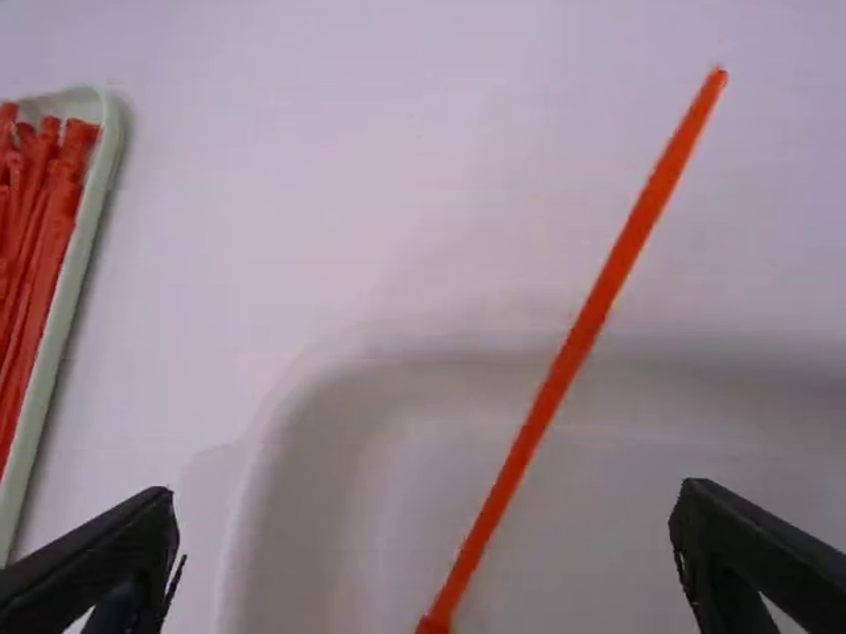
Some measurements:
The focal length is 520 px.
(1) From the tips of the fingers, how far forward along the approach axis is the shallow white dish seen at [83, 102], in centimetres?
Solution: around 24.6 centimetres
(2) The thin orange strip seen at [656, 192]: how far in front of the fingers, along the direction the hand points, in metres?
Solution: around 0.099 metres
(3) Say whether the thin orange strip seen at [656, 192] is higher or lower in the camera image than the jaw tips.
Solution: higher
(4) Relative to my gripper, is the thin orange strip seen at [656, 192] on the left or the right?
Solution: right
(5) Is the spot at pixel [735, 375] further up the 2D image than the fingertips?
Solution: yes
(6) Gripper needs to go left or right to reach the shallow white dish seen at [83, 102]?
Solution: left
